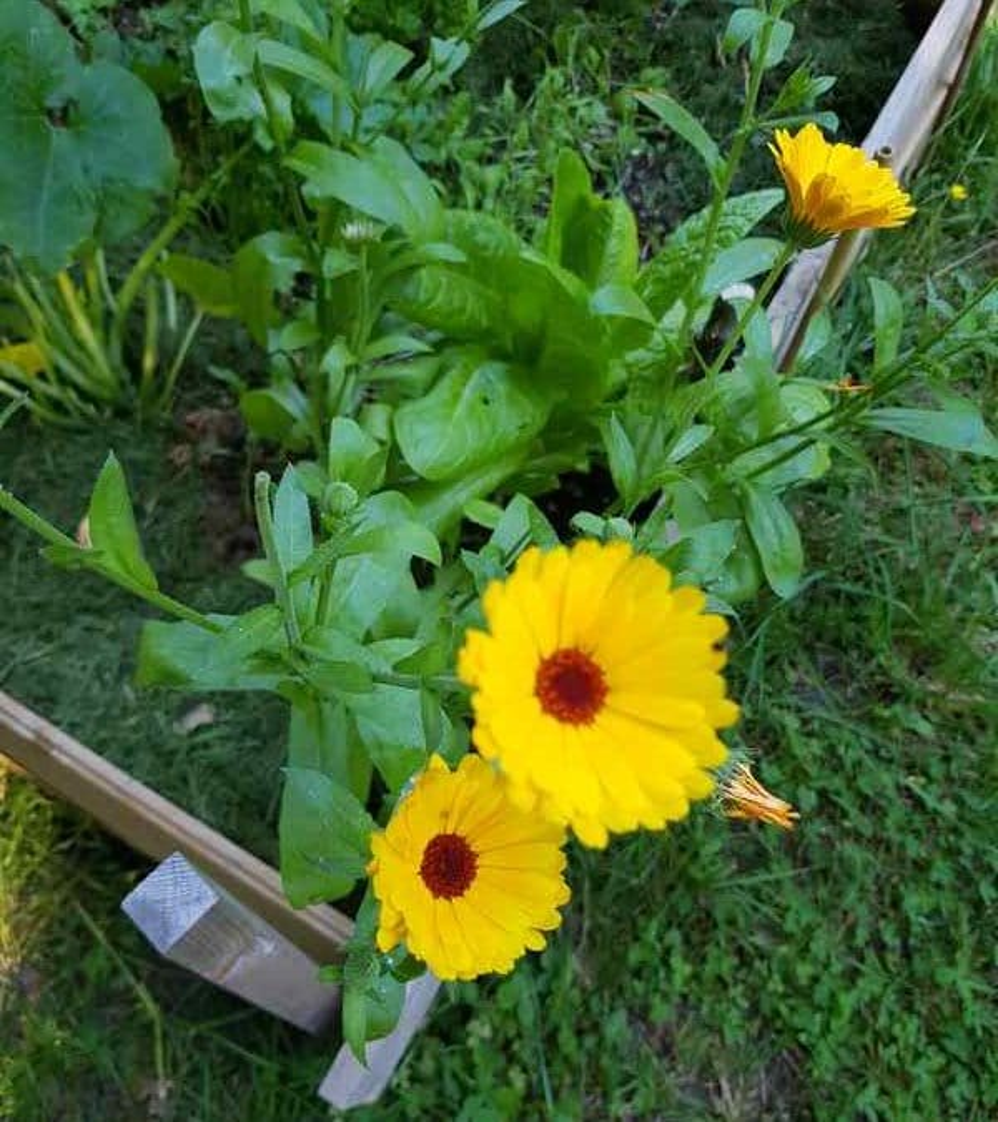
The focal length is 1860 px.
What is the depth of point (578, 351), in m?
0.733
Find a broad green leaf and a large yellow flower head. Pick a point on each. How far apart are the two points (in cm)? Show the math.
Broad green leaf: at (469, 418), depth ≈ 72.3 cm
Large yellow flower head: at (599, 688), depth ≈ 43.6 cm
Difference across the image ≈ 9.2 cm
Depth difference = 72.3 − 43.6 = 28.7 cm
Distance = √(difference across the image² + depth difference²) = √(9.2² + 28.7²) = 30.1 cm
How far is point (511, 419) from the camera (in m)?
0.734
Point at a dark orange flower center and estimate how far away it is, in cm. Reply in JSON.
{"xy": [571, 687], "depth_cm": 43.4}
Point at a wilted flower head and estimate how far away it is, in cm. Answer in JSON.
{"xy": [755, 800], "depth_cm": 52.7}
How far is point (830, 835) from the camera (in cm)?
84.0
